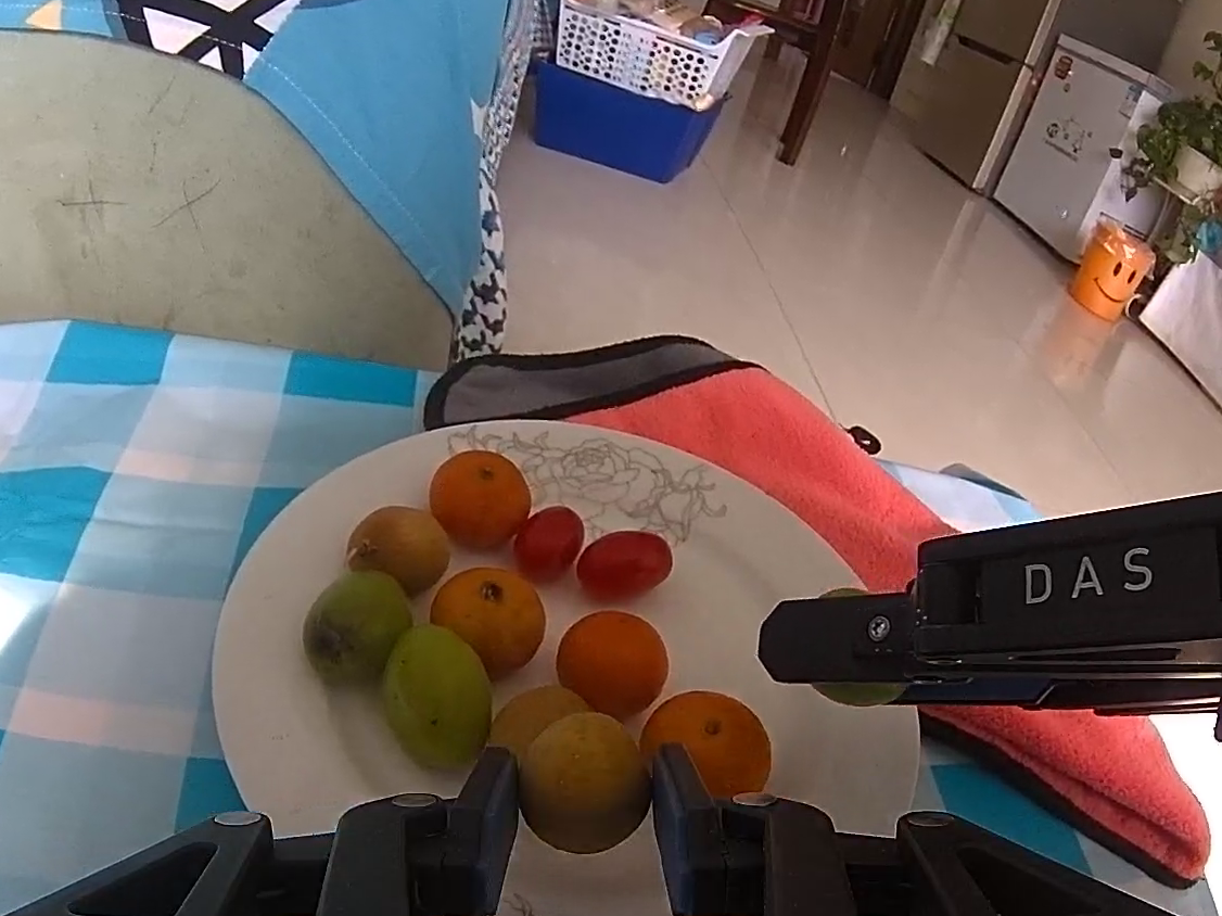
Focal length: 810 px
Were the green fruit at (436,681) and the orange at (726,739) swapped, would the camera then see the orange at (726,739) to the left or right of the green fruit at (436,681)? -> left
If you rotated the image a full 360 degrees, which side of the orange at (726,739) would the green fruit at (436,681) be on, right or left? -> left
